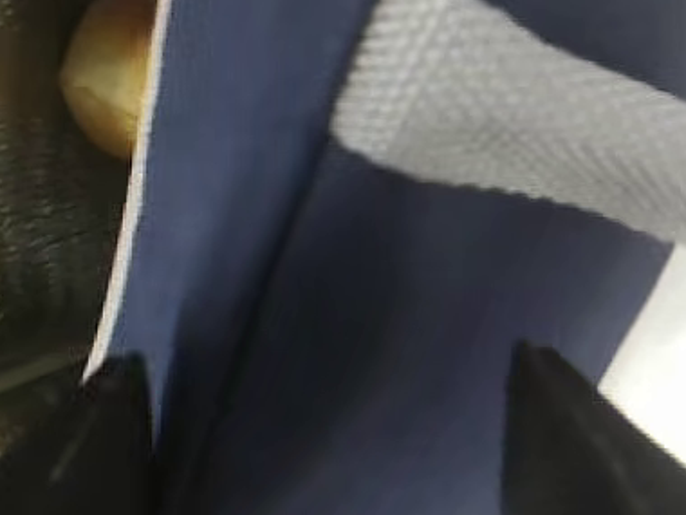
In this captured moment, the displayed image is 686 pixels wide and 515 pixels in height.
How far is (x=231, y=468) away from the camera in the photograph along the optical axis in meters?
0.110

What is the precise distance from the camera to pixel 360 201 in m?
0.103

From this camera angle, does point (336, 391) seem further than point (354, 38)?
Yes

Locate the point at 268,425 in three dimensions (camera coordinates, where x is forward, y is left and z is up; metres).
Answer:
(0.111, 0.009, -0.021)

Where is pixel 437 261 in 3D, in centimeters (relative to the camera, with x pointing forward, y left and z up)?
(11.5, -1.2, 0.0)

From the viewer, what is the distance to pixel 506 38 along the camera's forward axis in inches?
3.79

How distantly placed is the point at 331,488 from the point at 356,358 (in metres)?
0.020

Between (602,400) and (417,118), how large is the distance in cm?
3.8

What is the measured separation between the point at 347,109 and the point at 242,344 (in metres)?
0.030

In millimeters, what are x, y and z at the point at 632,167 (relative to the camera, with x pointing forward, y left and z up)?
(106, -35, 11)

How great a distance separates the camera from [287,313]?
10.5cm

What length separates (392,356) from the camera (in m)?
0.118

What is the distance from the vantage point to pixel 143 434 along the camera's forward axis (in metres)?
0.113

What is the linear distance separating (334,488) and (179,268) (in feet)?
0.130

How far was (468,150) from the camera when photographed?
0.101 meters

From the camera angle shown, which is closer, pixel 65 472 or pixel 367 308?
pixel 65 472

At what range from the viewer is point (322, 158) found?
9.7 centimetres

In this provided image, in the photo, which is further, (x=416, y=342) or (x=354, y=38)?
(x=416, y=342)

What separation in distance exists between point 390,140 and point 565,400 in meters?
0.035

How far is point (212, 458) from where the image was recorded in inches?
4.27
